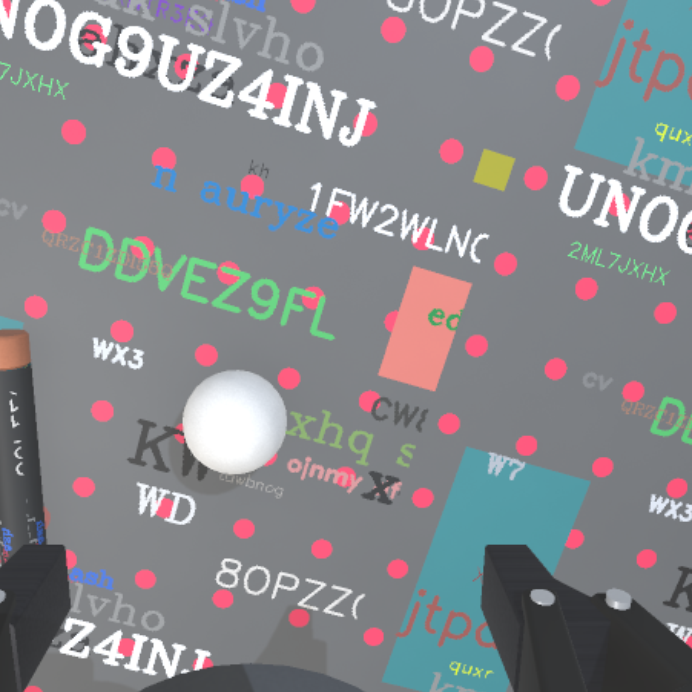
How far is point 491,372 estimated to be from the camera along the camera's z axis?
0.912 ft

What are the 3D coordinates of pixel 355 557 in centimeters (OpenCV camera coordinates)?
(0.4, 9.3, 29.3)

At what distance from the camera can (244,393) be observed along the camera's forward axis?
0.24 metres

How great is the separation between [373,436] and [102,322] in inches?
4.76

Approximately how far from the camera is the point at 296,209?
0.26 metres

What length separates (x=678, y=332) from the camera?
0.914 feet

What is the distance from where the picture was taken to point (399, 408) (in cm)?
27.9

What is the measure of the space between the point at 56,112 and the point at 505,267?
184mm

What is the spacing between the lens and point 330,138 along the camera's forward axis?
0.25m

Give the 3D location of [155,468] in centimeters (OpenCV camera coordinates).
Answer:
(-8.0, 5.2, 27.9)

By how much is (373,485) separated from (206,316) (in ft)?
0.33

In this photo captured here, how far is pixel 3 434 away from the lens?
254mm

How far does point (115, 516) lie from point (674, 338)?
0.809 ft

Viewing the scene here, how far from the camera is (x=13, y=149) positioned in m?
0.25
